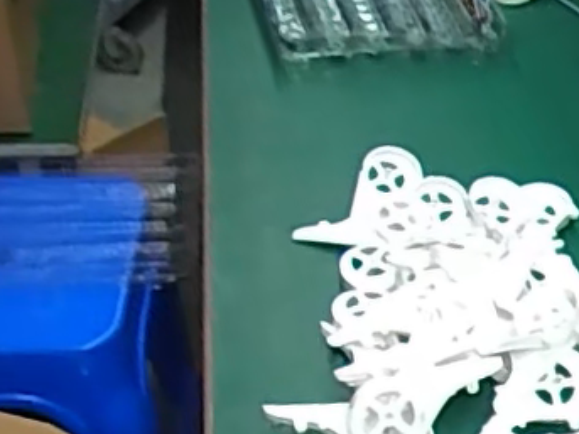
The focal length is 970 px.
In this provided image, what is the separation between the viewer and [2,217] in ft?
3.661

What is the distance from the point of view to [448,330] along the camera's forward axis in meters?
0.581

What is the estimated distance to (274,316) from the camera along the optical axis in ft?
2.066

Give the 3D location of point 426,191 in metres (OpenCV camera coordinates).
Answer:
(0.101, -0.019, 0.711)

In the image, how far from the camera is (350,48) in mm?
857

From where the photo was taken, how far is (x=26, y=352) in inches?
38.88

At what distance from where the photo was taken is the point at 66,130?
1.347 m

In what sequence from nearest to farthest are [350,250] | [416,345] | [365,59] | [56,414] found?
[416,345], [350,250], [365,59], [56,414]

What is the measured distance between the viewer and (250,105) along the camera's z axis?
0.835m

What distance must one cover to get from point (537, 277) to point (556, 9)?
0.421m

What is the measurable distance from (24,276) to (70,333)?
0.086 metres

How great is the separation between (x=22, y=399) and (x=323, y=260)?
1.503 ft

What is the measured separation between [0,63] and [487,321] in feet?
2.397

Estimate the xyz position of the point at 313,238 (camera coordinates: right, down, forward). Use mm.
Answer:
(17, 15, 687)

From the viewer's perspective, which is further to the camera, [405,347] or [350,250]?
[350,250]

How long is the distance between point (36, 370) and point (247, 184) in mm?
377

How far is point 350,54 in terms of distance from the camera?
33.55 inches

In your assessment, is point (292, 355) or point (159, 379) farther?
point (159, 379)

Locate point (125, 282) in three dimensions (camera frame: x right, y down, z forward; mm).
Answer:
(-168, 69, 1052)

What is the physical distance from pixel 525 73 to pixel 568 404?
39.5 centimetres

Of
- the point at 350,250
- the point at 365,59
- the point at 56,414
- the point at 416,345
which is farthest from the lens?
the point at 56,414

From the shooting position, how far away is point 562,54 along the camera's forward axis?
881mm

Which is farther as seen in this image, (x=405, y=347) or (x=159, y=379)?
(x=159, y=379)
